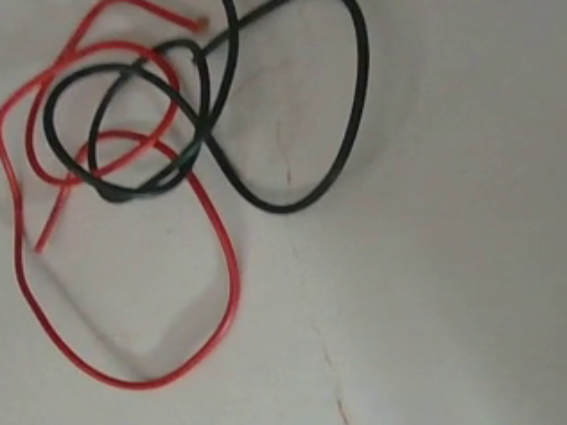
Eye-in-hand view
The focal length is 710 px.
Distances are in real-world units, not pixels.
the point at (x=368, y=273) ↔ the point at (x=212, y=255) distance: 5.7 cm.
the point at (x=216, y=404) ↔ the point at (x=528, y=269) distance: 11.3 cm.
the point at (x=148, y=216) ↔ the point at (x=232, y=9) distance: 7.6 cm.
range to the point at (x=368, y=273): 21.0 cm.
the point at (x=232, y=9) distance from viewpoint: 23.0 cm.
